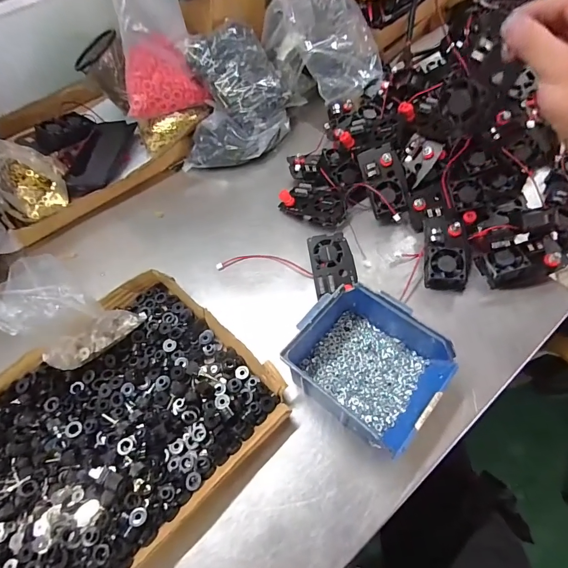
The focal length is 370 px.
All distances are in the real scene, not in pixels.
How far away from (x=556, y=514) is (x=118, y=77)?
138.1cm

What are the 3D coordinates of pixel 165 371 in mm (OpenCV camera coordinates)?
(-129, 95, 399)

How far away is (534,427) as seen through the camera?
104.2 centimetres

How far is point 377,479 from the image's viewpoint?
35.1cm

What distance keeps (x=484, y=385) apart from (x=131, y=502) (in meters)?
0.372

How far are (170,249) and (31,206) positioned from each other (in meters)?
0.216

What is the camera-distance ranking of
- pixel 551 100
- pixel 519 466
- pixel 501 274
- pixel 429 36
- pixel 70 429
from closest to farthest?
pixel 551 100
pixel 70 429
pixel 501 274
pixel 429 36
pixel 519 466

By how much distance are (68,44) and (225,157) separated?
32.6 centimetres

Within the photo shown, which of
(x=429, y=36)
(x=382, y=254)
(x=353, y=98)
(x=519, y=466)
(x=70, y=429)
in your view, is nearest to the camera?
(x=70, y=429)

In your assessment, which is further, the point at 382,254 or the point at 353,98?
the point at 353,98

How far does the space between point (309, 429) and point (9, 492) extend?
0.293 m

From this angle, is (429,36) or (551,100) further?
(429,36)

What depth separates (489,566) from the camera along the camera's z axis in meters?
0.438

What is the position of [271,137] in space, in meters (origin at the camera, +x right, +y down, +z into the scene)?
(-0.020, -0.236, 0.590)

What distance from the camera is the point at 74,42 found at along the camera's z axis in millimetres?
604

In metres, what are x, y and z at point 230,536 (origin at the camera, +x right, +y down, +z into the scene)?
(-0.049, 0.231, 0.336)

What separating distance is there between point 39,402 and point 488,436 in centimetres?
112.9

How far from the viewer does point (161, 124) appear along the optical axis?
1.913ft

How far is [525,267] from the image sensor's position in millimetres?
433

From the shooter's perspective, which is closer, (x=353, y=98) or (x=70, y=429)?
(x=70, y=429)

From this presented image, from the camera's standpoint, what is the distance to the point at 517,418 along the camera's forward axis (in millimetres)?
1058

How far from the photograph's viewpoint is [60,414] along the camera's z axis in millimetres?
385

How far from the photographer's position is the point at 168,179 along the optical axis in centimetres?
58.9
